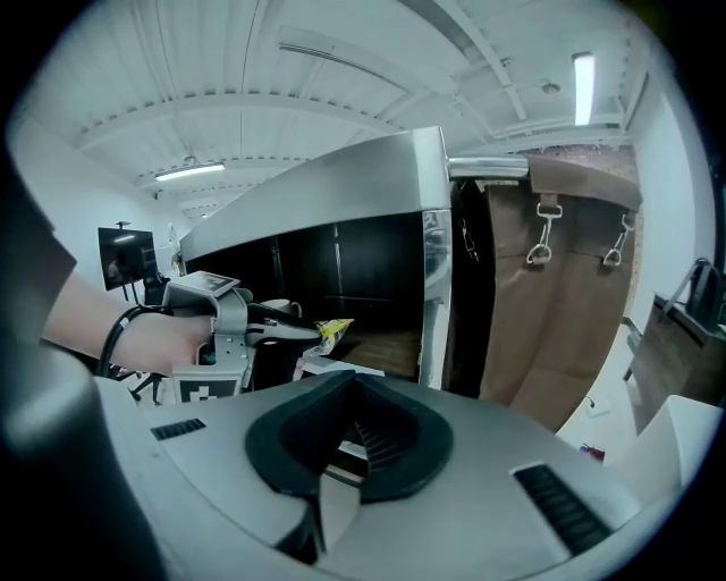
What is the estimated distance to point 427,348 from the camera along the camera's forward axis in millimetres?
170

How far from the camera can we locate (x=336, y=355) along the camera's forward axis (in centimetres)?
31.6

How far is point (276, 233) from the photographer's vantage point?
209 mm

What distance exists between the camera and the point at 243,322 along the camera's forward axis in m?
0.139

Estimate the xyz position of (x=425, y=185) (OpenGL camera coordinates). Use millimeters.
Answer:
(57, 88, -130)

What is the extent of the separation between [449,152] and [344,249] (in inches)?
140.68

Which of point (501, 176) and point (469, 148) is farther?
point (469, 148)

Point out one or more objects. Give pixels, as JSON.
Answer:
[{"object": "ceiling tube", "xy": [585, 72]}]

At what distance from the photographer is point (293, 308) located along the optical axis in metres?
0.380

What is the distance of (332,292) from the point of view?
2.395 feet

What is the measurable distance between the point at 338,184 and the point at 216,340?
186mm

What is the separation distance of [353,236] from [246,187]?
454.2 centimetres

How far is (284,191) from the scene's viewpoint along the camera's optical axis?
0.186 metres

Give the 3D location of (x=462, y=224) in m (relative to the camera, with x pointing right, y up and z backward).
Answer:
(0.128, 0.079, -0.189)

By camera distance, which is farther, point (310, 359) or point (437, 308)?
point (310, 359)

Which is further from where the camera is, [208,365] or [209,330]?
[209,330]

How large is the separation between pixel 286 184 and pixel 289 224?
0.162 ft

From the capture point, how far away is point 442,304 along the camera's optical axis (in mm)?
153
